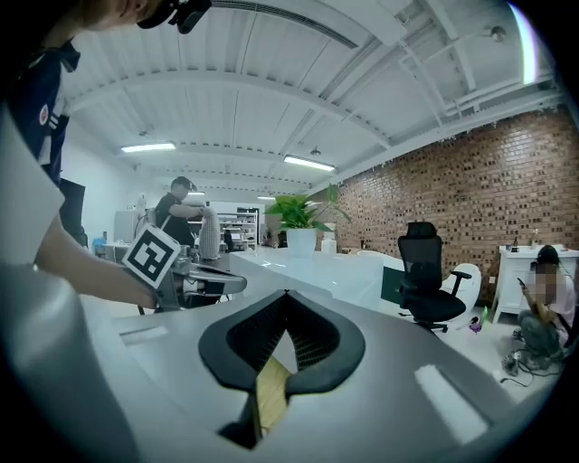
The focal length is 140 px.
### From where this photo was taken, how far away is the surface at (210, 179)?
Roughly 400 cm from the viewpoint.

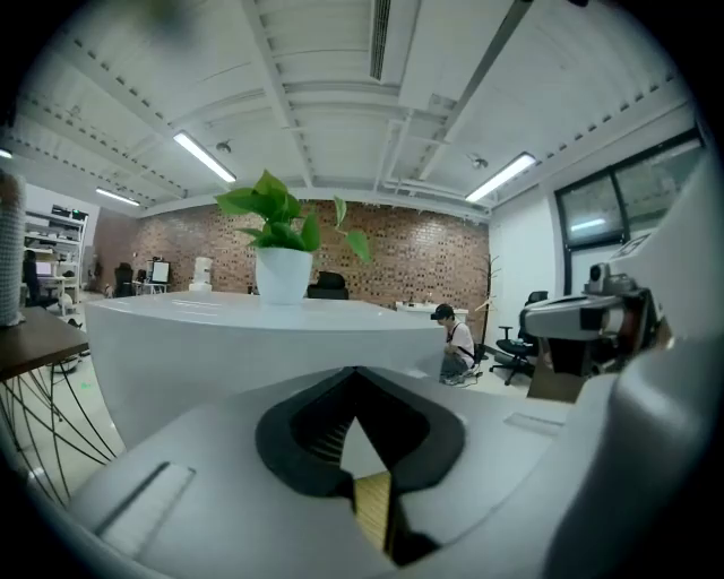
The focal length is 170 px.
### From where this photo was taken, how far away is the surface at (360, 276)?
Roughly 288 cm from the viewpoint.

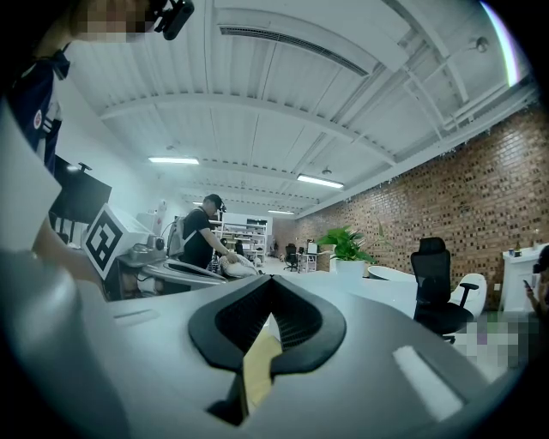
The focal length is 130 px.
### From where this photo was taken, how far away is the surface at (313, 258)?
Roughly 472 cm from the viewpoint.

